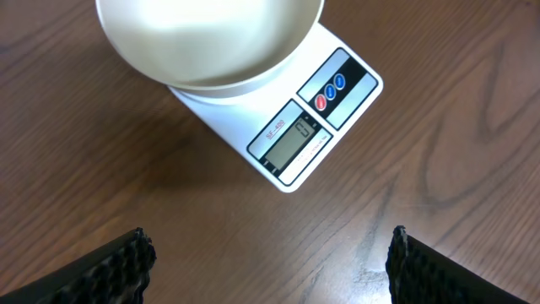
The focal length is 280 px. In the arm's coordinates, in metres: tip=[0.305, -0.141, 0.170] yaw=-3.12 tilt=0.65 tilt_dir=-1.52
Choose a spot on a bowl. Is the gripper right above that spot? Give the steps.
Bowl: pixel (211, 42)
Going straight down, the gripper lands at: (275, 221)
Offset right in the image ~ -0.060 m
Offset up in the image ~ 0.164 m
Image right, in the arm's axes = (cos(yaw), sin(yaw)) = (cos(-3.12), sin(-3.12)) = (-1.000, -0.022)
Image up, in the arm's axes = (-sin(yaw), cos(yaw)) = (0.022, -1.000)
Move = offset right * image right + offset up * image up = -0.060 * (-1.000, -0.022) + 0.164 * (0.022, -1.000) = (0.064, -0.163) m
New position = tip + move = (0.305, -0.141) + (0.064, -0.163) = (0.369, -0.304) m
Distance to move = sqrt(0.064**2 + (-0.163)**2) = 0.175 m
Lined up (within 0.02 m)? 0.175 >= 0.02, so no
